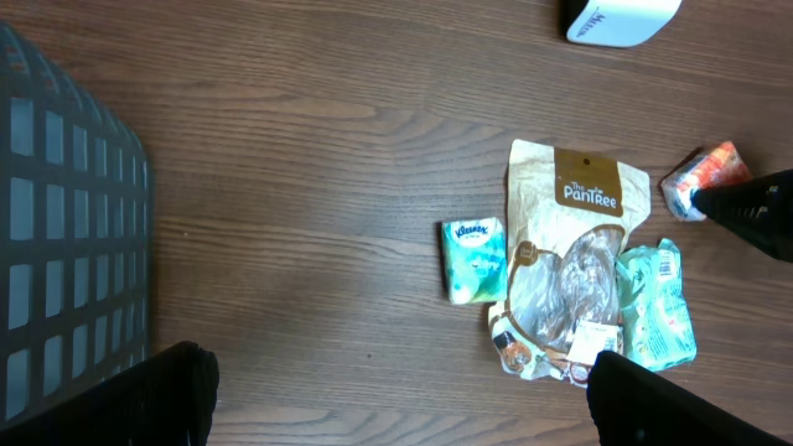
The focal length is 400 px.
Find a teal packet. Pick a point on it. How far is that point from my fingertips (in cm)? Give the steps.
Where the fingertips would meet: pixel (394, 366), depth: about 9.5 cm
Teal packet: pixel (659, 332), depth: about 39.0 cm
Forward = object depth - fingertip depth = 39.0 - 9.5 = 29.5 cm
Right of the fingertips: about 25.6 cm
Down from the fingertips: about 7.2 cm
Distance = sqrt(forward^2 + right^2 + down^2) = sqrt(29.5^2 + 25.6^2 + 7.2^2) = 39.7 cm
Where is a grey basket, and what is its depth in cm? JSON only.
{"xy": [76, 191], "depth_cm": 20.3}
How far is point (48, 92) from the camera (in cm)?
18.2
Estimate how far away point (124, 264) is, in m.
0.27
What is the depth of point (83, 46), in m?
0.35
